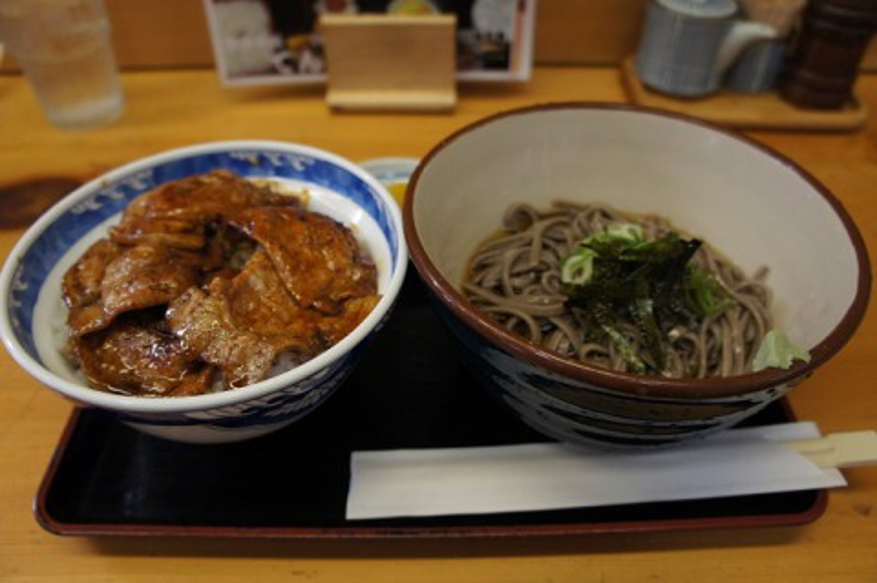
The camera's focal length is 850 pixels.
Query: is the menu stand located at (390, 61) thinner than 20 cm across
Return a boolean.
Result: True
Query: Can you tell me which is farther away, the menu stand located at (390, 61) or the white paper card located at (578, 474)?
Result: Looks like the menu stand.
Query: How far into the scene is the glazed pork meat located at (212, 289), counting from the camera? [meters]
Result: I'd say 0.359 m.
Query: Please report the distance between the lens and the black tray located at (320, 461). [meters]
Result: 0.369 m from the camera.
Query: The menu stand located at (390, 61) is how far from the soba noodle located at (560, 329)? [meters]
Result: ~0.262 m
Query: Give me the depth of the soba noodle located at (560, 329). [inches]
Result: Depth: 15.5 in.
